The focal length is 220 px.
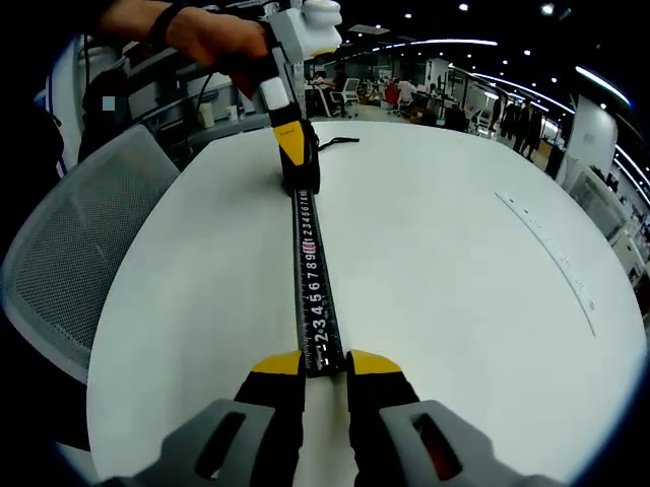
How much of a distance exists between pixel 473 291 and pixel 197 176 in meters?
0.456

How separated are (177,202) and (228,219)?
13.4cm

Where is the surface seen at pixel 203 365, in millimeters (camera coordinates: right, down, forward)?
(-89, 83, 119)

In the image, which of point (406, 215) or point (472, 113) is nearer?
point (406, 215)

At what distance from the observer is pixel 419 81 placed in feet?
13.132

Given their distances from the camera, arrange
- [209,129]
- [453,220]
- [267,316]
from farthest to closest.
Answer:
[209,129] > [453,220] > [267,316]

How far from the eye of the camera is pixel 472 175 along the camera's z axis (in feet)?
1.086

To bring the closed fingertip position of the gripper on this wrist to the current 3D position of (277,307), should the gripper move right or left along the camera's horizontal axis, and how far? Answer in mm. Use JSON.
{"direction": "left", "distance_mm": 42}

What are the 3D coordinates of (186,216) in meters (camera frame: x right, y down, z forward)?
(-0.192, -0.045, 0.243)

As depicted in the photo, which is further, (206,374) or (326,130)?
(326,130)

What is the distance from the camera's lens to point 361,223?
222 mm

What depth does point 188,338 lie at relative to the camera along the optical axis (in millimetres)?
132

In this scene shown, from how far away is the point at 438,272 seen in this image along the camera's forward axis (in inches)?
6.86

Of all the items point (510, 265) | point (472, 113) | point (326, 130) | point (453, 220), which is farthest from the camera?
point (472, 113)

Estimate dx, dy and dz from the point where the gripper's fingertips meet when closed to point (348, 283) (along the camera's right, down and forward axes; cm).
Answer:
(1.3, -3.5, 4.4)

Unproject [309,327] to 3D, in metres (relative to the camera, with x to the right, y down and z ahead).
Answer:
(-0.011, 0.046, 0.122)

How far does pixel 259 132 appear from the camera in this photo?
1.709 ft

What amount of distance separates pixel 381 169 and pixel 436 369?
289mm

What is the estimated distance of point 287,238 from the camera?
0.680 ft

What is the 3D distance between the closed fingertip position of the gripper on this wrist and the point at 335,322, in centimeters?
1.8

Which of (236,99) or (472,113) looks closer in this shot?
(236,99)

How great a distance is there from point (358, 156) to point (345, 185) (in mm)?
114

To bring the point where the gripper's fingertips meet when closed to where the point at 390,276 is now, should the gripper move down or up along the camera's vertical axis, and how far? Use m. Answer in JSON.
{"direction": "up", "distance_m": 0.040}

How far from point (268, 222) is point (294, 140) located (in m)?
0.092

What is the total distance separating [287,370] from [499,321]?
6.84 inches

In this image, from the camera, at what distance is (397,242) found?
0.201 meters

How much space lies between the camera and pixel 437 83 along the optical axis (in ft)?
11.886
